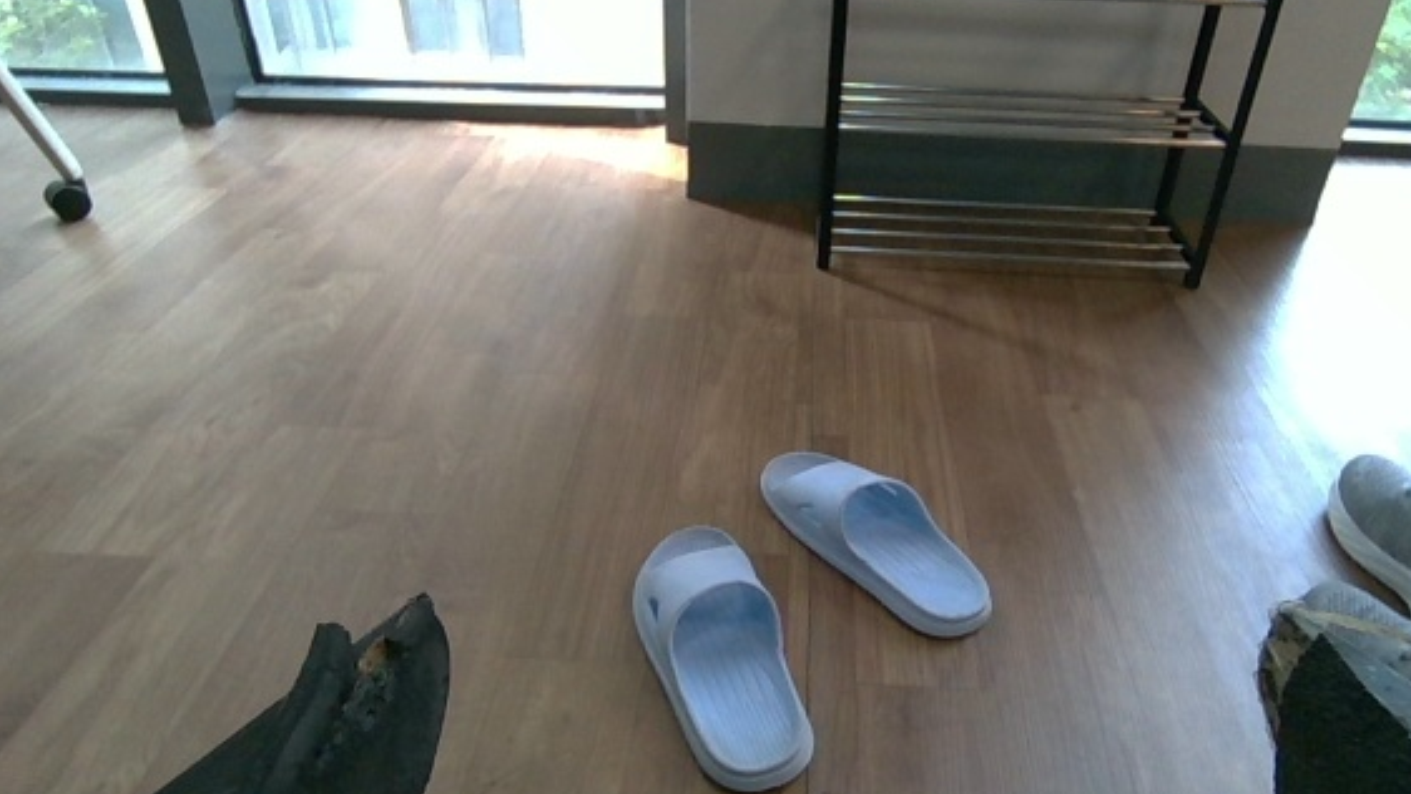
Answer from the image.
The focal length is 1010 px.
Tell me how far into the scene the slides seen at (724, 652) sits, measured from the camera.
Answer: 72.3 cm
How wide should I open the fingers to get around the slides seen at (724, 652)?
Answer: 9.2 cm
